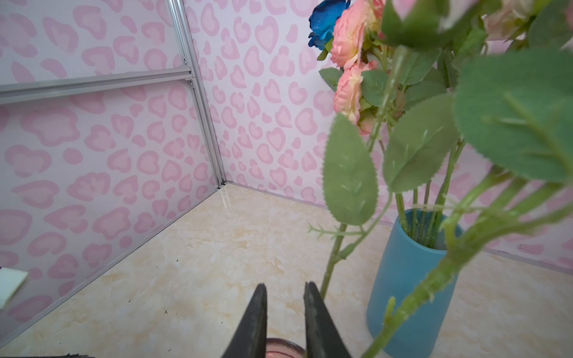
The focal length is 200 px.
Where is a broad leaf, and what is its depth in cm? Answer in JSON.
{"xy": [514, 97], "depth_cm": 5.6}
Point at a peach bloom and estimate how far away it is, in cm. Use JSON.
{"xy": [349, 92], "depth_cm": 21.2}
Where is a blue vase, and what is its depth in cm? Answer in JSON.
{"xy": [409, 260], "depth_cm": 23.0}
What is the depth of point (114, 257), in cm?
59.3
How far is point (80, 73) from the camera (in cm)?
46.9
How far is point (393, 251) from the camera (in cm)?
25.1
